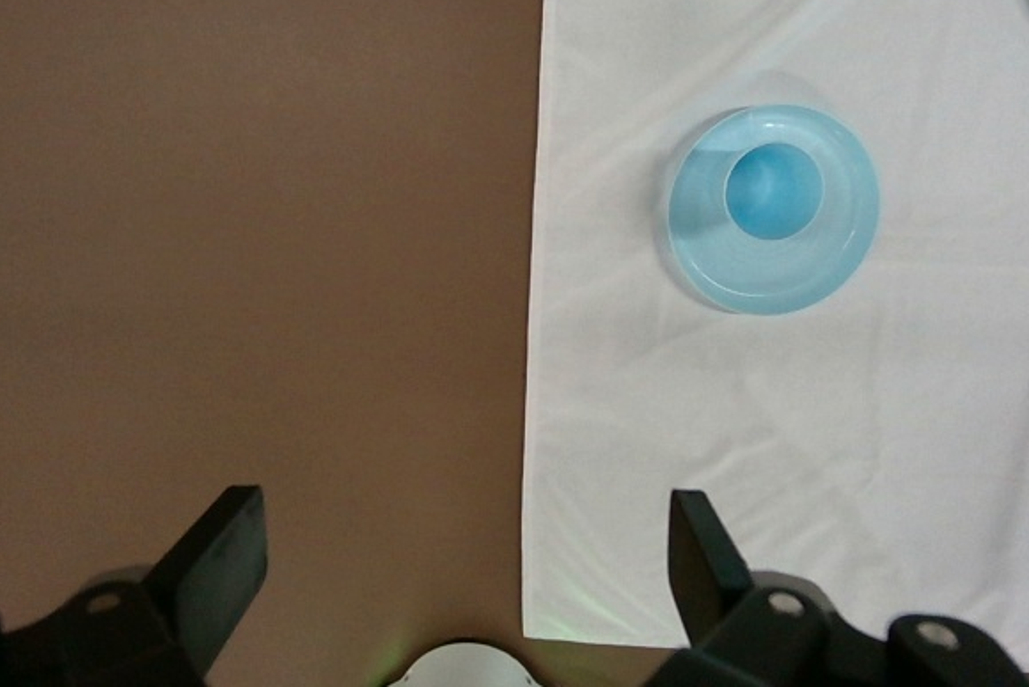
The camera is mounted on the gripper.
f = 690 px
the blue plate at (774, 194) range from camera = 59.8 centimetres
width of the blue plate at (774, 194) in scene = 18.5 centimetres
